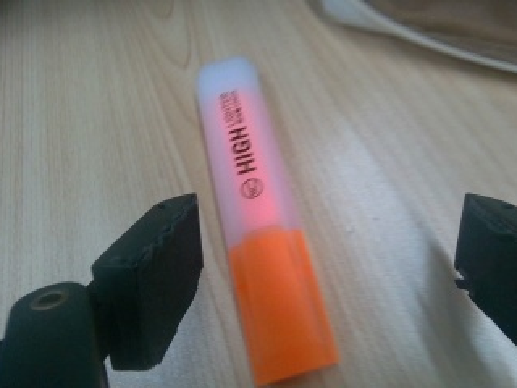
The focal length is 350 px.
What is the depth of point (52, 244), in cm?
12.9
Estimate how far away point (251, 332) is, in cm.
10.5
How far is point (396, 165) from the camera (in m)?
0.127
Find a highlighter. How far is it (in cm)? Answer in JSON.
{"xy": [285, 324], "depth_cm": 10.2}
